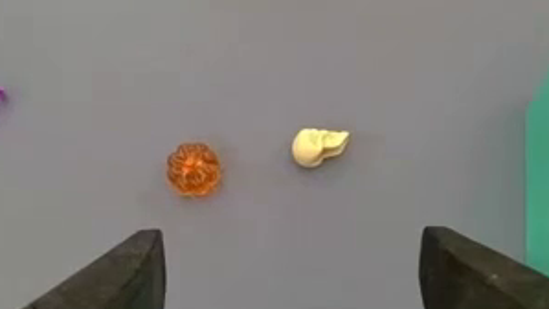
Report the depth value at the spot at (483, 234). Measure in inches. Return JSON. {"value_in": 10.0}
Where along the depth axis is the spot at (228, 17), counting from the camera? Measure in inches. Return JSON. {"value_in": 11.4}
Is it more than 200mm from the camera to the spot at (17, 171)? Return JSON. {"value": true}
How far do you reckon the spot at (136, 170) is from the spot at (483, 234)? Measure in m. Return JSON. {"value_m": 0.151}
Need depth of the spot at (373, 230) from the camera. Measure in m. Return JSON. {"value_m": 0.255}
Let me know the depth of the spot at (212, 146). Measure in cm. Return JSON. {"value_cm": 26.9}
